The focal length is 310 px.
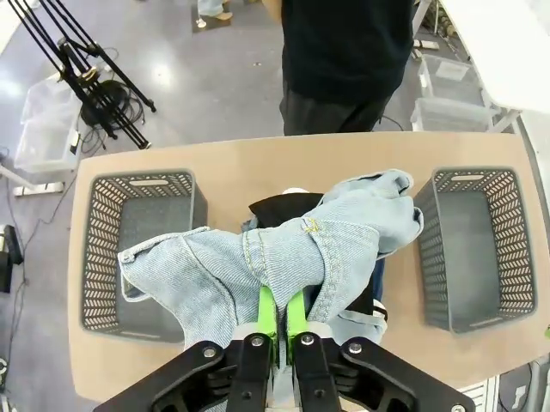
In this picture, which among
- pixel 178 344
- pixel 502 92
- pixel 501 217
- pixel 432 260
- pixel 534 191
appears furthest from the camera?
pixel 502 92

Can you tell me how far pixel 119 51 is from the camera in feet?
6.42

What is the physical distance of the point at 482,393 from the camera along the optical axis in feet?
2.00

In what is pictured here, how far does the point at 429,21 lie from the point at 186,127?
76.68 inches

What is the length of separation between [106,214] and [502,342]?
3.013ft

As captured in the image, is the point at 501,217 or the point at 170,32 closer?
the point at 501,217

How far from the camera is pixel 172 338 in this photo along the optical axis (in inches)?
19.36

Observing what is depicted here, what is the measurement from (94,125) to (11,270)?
1.17 meters

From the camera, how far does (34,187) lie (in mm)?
1635

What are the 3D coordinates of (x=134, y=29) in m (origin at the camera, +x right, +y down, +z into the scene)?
(-1.115, -1.423, 2.020)

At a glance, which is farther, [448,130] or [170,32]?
[170,32]

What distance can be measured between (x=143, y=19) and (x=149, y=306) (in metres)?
2.42

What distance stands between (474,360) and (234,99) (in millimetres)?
1716

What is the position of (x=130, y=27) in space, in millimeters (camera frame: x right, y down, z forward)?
(-1170, -1470, 2035)

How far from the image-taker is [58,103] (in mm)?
1708

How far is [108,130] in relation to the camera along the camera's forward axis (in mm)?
1643

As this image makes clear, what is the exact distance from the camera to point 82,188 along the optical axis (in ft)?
2.21

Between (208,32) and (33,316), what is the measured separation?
226.5cm

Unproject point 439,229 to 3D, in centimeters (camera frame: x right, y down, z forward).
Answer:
(28.6, 3.8, 48.6)

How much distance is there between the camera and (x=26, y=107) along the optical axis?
1.68 m

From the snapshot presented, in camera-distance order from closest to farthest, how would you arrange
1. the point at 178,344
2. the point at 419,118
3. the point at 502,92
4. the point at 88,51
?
the point at 178,344, the point at 502,92, the point at 88,51, the point at 419,118

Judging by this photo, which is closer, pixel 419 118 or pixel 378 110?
pixel 378 110

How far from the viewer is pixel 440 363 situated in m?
0.52
